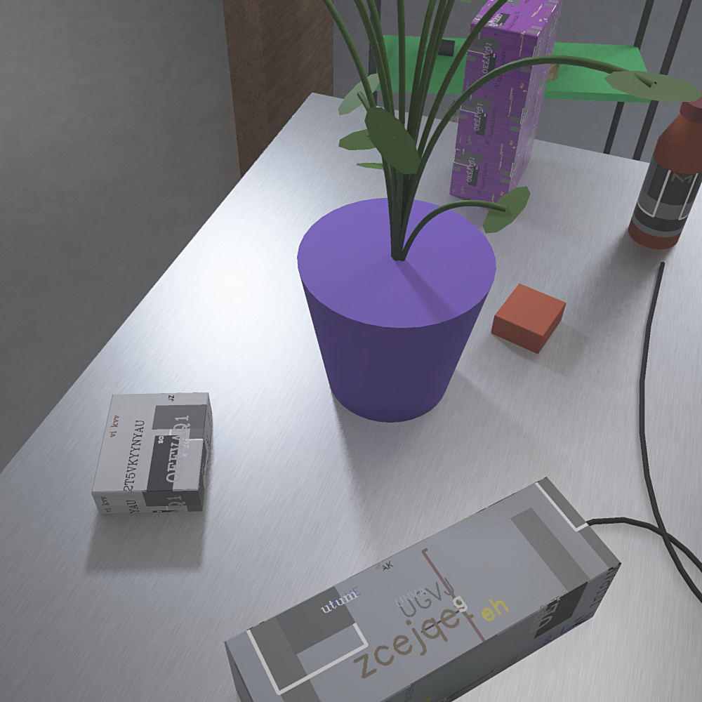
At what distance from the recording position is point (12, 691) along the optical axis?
476 millimetres

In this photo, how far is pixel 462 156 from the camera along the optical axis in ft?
2.58

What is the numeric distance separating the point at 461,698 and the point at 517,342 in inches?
11.86

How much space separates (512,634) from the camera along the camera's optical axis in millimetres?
443

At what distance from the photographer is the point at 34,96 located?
7.386 feet

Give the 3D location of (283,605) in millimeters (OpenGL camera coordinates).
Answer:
(-43, -165, -516)

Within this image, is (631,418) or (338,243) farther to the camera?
(631,418)

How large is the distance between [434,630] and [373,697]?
1.94 inches

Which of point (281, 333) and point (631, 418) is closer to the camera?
point (631, 418)

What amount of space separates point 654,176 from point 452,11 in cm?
217.0

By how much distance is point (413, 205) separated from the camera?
23.68 inches

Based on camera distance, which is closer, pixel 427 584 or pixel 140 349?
pixel 427 584

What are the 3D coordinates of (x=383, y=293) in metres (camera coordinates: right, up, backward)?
(0.022, 0.039, -0.535)

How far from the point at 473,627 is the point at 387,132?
268mm

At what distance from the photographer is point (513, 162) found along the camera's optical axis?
0.77 m

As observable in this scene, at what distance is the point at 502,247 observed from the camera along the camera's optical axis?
766 mm

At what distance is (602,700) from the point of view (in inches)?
18.80
